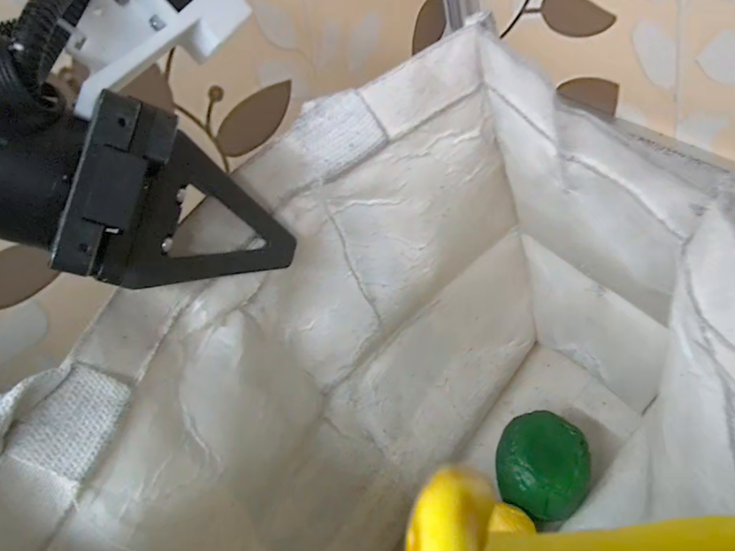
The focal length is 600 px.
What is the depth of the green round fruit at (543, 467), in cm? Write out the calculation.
True span ≈ 6.3 cm
Opposite edges: (495, 467), (591, 467)
Span in pixels = 591 − 495 = 96 px
Depth = focal length × true span / span in pixels = 600 × 6.3 / 96 = 39.4 cm
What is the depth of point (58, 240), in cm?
21.6
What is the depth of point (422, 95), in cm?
29.7
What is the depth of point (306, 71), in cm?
71.6
